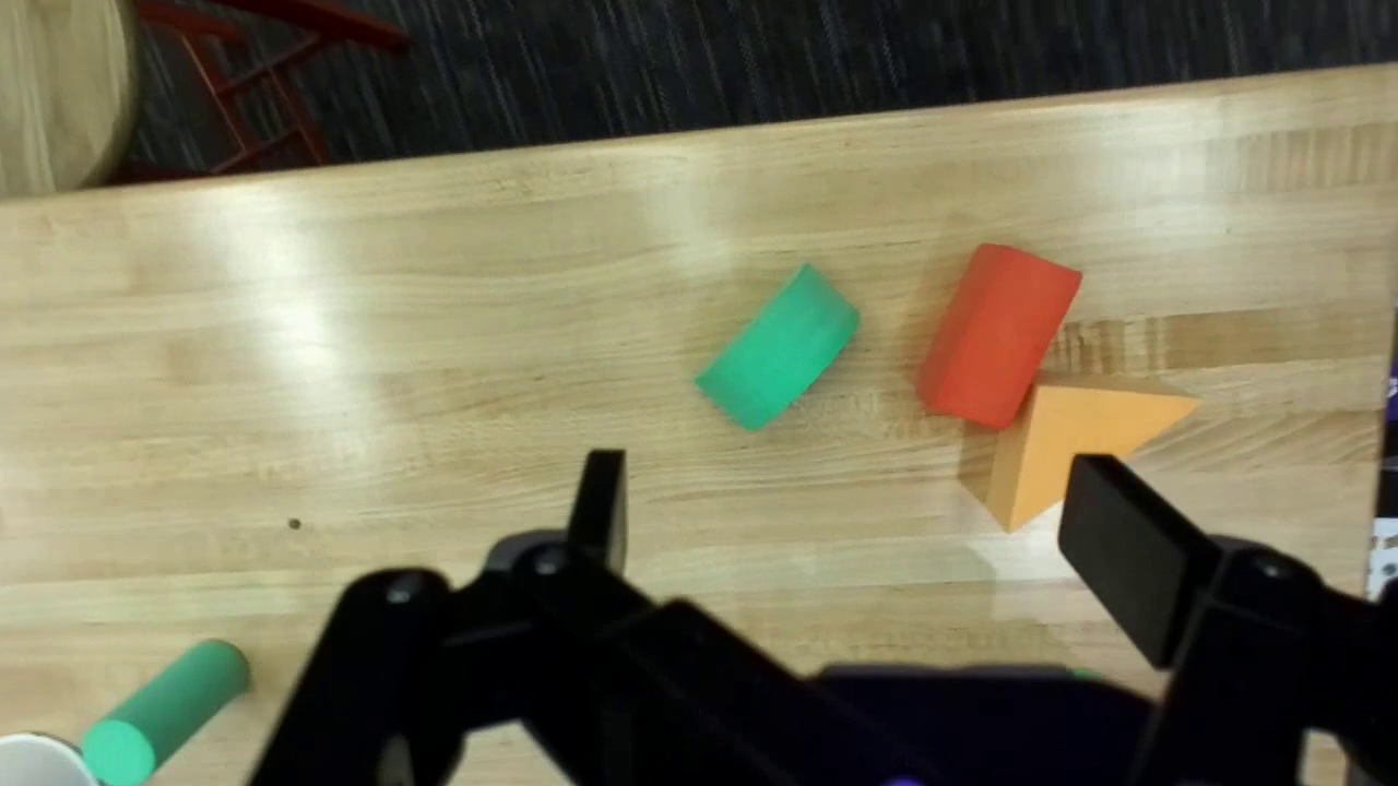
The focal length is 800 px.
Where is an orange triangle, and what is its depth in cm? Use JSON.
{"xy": [1077, 436], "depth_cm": 35.7}
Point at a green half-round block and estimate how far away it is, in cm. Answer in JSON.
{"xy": [780, 346], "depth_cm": 35.4}
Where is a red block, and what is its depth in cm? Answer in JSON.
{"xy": [999, 337], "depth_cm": 34.8}
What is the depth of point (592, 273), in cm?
38.9
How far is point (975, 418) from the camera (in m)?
0.36
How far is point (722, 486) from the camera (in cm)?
41.1
